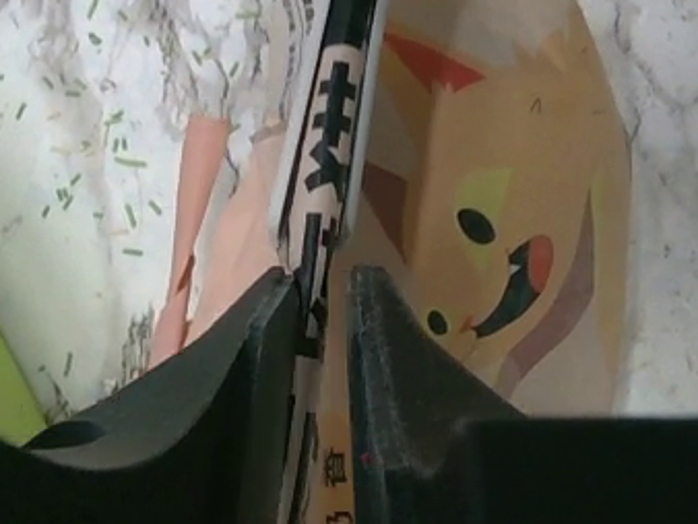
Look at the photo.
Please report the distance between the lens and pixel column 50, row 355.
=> Roughly 36.2 centimetres.
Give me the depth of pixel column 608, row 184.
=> Roughly 23.9 centimetres.
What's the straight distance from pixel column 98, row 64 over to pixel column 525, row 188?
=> Roughly 23.3 centimetres.
